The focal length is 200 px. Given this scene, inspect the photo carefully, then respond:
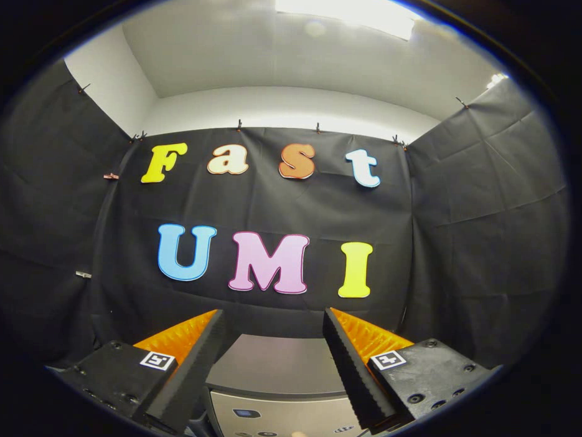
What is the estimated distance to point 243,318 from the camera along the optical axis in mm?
806

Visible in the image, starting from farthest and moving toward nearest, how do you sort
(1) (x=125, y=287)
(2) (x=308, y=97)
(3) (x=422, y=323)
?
(2) (x=308, y=97) → (1) (x=125, y=287) → (3) (x=422, y=323)

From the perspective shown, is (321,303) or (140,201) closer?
(321,303)

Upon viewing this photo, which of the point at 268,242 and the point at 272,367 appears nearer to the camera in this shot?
the point at 272,367

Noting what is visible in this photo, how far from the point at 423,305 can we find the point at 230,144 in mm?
1470

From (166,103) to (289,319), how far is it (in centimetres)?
295.2

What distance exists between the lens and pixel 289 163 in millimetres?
1103

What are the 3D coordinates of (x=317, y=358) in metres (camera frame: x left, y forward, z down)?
(-0.069, 0.367, 0.371)

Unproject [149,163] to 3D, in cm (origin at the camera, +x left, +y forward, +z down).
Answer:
(93.9, 108.0, -44.4)

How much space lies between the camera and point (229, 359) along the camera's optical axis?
1.092 ft

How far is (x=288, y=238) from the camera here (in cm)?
95.2

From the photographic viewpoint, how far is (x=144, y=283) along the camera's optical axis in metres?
0.81

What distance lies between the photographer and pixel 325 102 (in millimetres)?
1919

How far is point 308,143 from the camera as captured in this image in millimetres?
1163

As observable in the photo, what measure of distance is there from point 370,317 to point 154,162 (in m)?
1.64

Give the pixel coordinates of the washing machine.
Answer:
[275, 381]

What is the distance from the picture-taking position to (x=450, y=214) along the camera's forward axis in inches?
30.59

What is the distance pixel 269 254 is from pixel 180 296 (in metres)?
0.51
